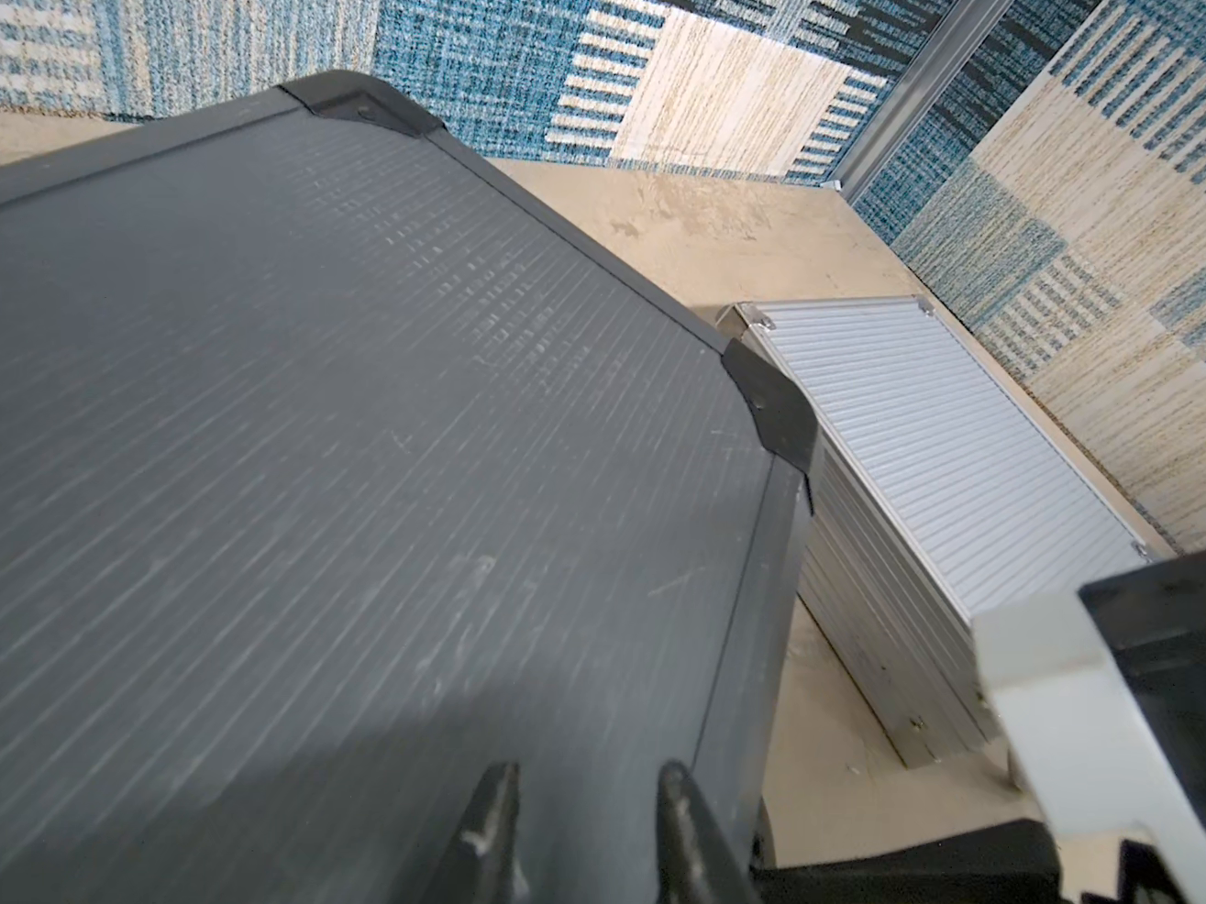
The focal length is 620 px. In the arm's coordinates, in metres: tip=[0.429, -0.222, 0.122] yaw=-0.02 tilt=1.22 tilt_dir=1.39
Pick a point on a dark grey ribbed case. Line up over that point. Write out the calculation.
Dark grey ribbed case: at (235, 438)
Where the gripper would land: (557, 809)
Offset right in the image: about -0.071 m
Offset up in the image: about 0.061 m
Image right, in the arm's axes = (cos(yaw), sin(yaw)) = (cos(-0.02), sin(-0.02)) = (1.000, -0.020)
Image up, in the arm's axes = (-sin(yaw), cos(yaw)) = (0.020, 1.000)
Move = offset right * image right + offset up * image up = -0.071 * (1.000, -0.020) + 0.061 * (0.020, 1.000) = (-0.070, 0.062) m
Target = tip + move = (0.429, -0.222) + (-0.070, 0.062) = (0.359, -0.160) m
Distance to move = sqrt((-0.070)^2 + 0.062^2) = 0.094 m
Already lined up (within 0.02 m)? 0.094 >= 0.02, so no
